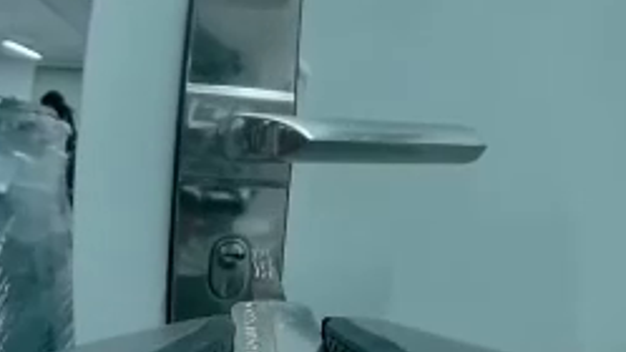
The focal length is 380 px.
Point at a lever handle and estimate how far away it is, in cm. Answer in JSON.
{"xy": [310, 147], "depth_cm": 15.7}
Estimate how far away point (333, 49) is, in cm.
23.0
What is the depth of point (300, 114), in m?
0.23
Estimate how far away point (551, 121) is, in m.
0.27
